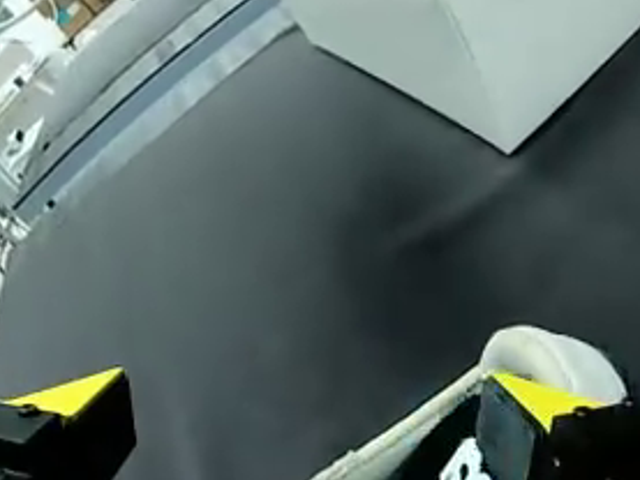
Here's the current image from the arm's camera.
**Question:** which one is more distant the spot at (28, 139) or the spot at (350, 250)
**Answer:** spot at (28, 139)

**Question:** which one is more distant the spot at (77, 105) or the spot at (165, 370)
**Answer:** spot at (77, 105)

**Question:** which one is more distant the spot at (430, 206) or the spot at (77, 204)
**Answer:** spot at (77, 204)

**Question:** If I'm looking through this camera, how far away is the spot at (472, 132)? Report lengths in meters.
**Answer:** 0.355

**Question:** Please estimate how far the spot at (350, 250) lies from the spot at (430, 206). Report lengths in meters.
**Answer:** 0.067

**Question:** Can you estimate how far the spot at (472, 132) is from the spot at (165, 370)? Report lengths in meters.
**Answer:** 0.314

